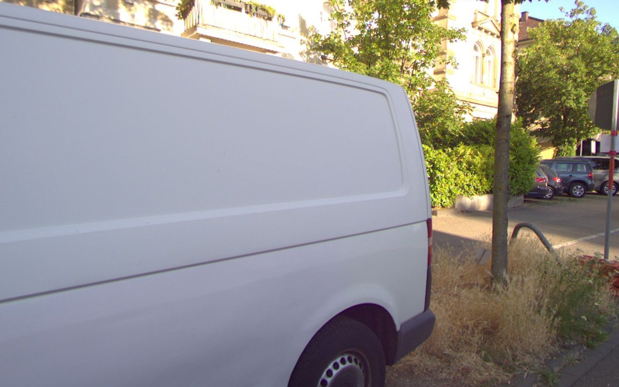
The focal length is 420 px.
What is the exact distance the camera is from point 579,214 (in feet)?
38.2

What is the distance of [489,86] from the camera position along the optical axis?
23.0 metres

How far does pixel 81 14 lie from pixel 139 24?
0.20 metres

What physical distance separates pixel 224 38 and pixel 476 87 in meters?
23.1

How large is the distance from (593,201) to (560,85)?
10.2 metres

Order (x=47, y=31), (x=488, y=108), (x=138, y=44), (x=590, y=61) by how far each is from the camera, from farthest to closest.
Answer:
(x=590, y=61) > (x=488, y=108) > (x=138, y=44) > (x=47, y=31)

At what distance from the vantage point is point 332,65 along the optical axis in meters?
2.12

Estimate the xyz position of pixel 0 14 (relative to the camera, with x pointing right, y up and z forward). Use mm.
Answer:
(-923, 516, 1264)

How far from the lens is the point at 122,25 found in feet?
4.51

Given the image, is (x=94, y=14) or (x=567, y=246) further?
(x=567, y=246)

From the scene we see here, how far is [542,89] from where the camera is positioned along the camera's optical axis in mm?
24691

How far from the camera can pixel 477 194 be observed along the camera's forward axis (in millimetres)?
11958

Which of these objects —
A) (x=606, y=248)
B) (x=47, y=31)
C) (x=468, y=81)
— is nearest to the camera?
(x=47, y=31)

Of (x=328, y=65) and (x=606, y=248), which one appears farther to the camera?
(x=606, y=248)

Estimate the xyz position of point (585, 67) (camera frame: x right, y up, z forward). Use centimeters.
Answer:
(1444, 634, 2123)

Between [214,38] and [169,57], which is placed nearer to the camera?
[169,57]

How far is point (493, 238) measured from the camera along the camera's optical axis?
792 centimetres

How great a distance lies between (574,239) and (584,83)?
63.1 ft

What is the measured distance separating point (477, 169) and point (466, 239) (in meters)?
4.60

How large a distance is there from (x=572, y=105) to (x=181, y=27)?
93.2ft

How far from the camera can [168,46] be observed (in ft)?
4.94

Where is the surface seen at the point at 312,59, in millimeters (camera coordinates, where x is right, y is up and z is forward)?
(18, 635, 2033)

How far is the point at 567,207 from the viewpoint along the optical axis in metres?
13.1
